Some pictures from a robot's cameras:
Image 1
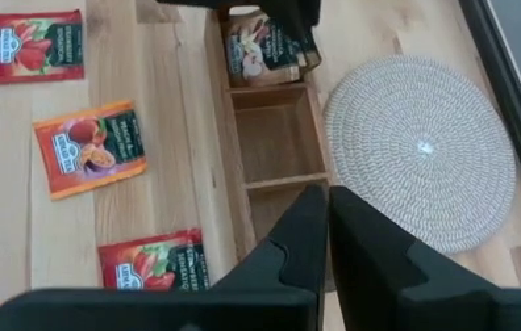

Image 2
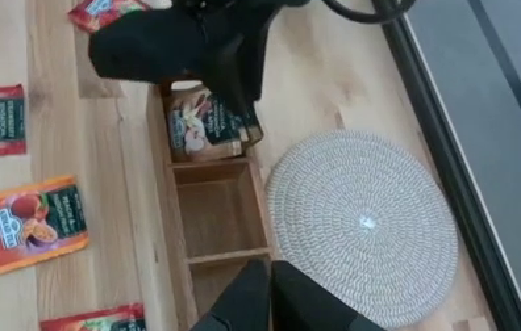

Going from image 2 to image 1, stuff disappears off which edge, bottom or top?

top

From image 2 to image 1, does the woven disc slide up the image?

yes

